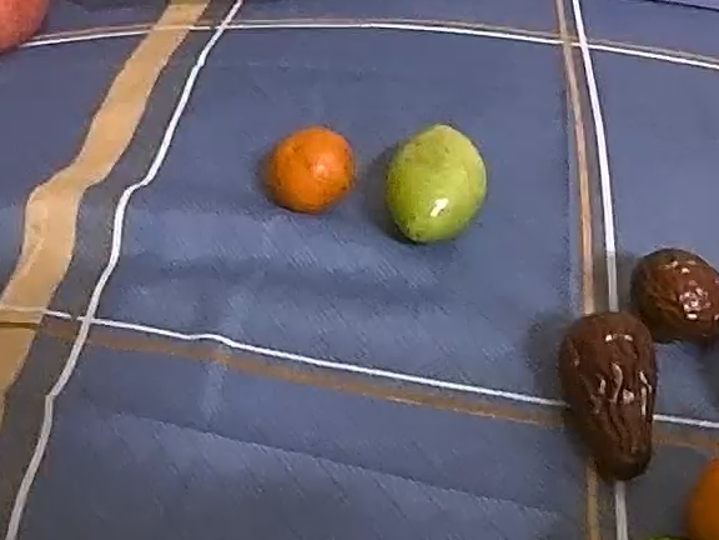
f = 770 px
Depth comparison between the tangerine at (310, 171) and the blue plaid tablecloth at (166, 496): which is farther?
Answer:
The tangerine is deeper.
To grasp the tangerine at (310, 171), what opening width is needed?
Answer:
The tangerine at (310, 171): about 4 centimetres.
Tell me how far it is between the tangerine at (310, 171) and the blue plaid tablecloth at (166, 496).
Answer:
approx 14 centimetres
